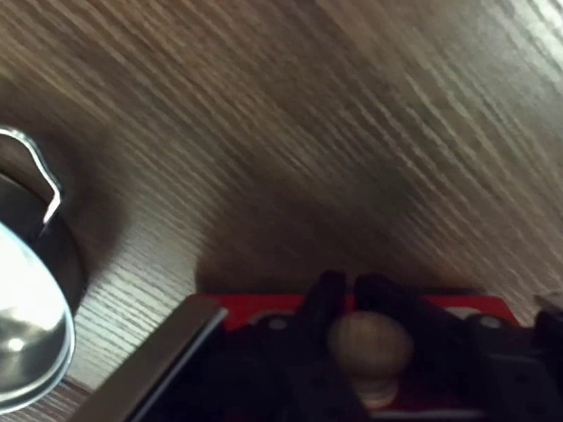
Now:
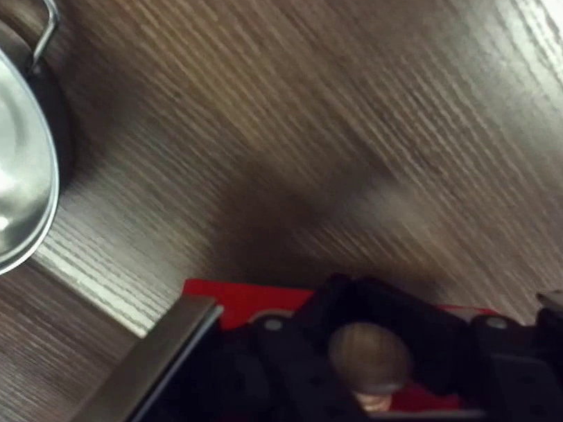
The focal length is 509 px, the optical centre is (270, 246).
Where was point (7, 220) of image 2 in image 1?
[23, 340]
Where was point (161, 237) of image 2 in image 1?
hidden
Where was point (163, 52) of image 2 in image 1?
[161, 192]
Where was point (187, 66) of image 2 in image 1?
[185, 203]
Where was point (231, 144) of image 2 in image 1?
[233, 266]
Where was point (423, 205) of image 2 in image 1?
hidden
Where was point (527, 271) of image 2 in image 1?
hidden
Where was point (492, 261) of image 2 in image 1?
hidden
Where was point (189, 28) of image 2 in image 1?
[185, 172]
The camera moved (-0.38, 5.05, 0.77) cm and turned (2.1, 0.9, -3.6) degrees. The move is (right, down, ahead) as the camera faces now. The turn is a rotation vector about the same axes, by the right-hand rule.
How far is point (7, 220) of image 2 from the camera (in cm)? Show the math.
Match in image 1: (23, 340)
Lens distortion: small
Corrected for the turn = (23, 340) rotated by (-2.1, -0.9, 3.6) degrees = (5, 344)
Parallax in y = 344 - 220 = 124 px
Pixels from centre = 344 - 246 = 98 px
Depth = (focal length × move down - pixels from centre × move ahead) / parallax = (509 × 5.05 - 98 × 0.77) / 124 = (2570.45 - 75.46) / 124 = 2494.99 / 124 = 20.1 cm
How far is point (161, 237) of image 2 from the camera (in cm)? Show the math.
Match in image 1: hidden, so can't triangulate
Estimated depth ≈ 20.4 cm
